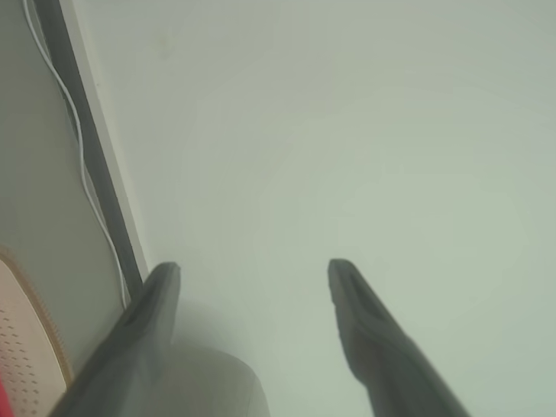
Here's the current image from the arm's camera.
[INFO] camera-to-basket located at (24, 334) distance (centimetres): 42.0
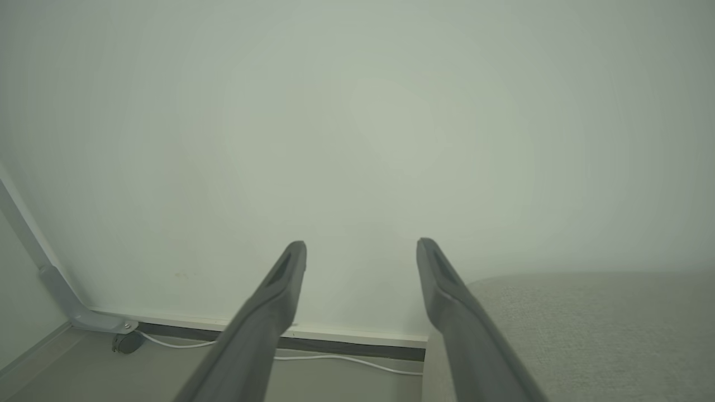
[INFO] camera-to-bare wall located at (391, 112) distance (centimetres): 41.6
